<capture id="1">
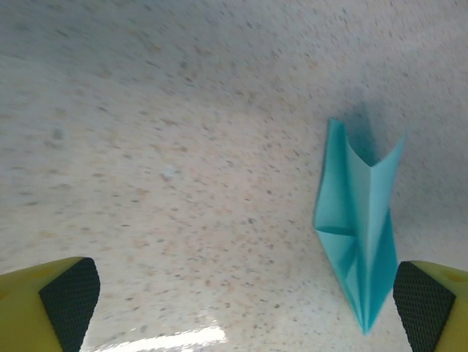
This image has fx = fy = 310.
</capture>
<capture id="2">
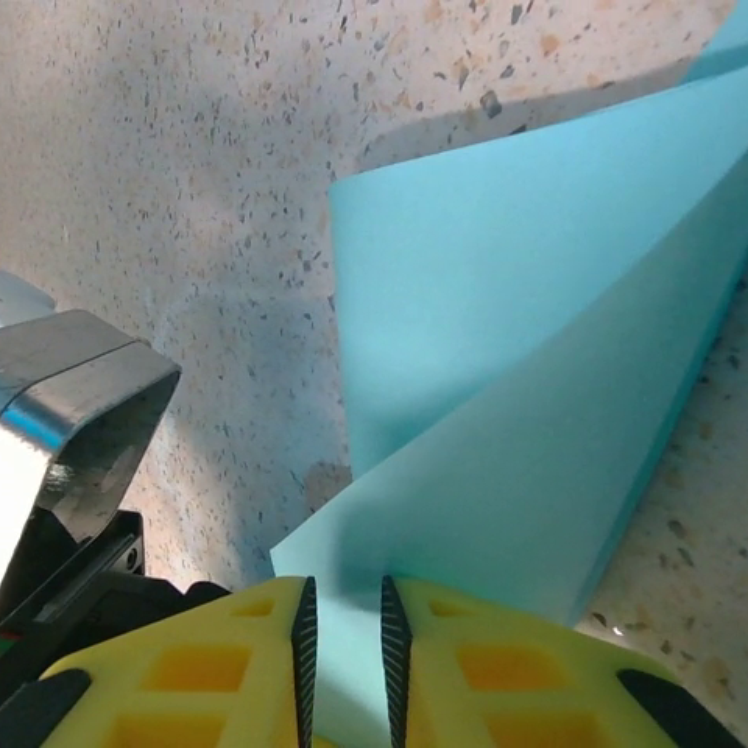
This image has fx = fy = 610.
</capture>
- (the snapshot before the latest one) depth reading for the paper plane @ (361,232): 262 millimetres.
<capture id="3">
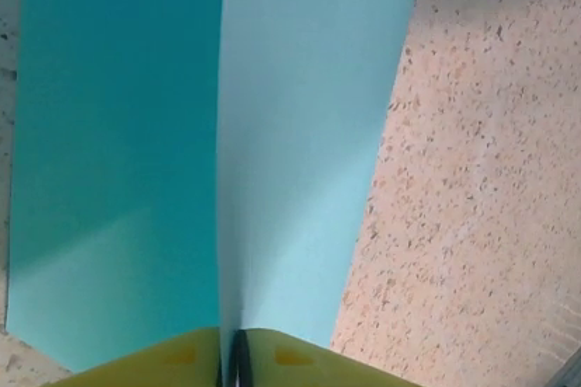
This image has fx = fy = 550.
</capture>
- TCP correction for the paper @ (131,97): Left 18 millimetres, then up 39 millimetres.
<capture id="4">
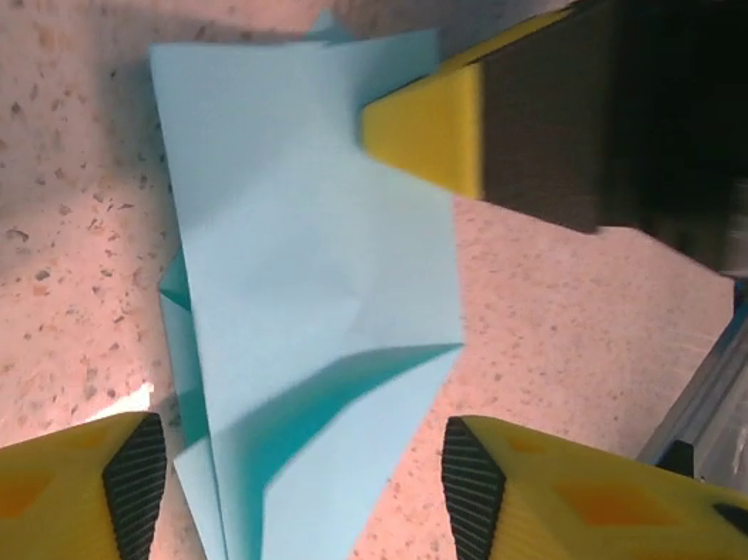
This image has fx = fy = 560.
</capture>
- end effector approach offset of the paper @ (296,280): 70 millimetres.
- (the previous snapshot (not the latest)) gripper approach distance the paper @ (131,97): 20 millimetres.
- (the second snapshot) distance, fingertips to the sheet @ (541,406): 42 millimetres.
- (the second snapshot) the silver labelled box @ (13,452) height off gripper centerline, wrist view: Up 28 millimetres.
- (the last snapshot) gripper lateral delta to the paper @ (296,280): Left 2 millimetres.
